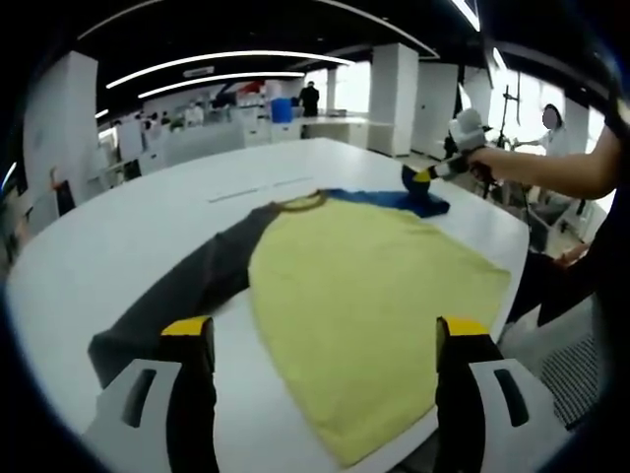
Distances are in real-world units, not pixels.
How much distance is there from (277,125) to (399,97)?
2646mm

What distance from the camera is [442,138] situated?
3.602m

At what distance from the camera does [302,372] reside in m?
0.169

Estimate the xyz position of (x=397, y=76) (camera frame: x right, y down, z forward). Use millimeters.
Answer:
(1428, -3020, 3011)

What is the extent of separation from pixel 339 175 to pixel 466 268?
0.442 metres

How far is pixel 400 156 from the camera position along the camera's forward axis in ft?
13.052

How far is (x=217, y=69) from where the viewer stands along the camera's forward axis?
12.115 feet

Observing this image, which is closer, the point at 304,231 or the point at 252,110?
the point at 304,231

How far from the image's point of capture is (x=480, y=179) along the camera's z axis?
29.7cm

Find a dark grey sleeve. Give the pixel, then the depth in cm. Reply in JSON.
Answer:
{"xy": [182, 296], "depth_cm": 23.1}

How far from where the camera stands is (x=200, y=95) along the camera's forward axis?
3908 mm

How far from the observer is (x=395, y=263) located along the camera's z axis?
29.8cm

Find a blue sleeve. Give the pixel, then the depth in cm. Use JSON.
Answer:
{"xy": [394, 200], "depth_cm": 46.6}

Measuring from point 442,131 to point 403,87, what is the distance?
1.250m

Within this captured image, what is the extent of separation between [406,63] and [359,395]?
15.535 ft

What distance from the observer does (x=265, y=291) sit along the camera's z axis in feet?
0.825

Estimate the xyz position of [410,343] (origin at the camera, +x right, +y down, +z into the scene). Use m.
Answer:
(0.096, 0.121, 0.192)

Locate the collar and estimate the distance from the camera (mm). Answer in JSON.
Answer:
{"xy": [305, 200], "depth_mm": 456}

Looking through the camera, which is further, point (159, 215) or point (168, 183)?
point (168, 183)

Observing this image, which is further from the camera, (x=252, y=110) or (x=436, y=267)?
(x=252, y=110)

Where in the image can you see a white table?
(118,227)
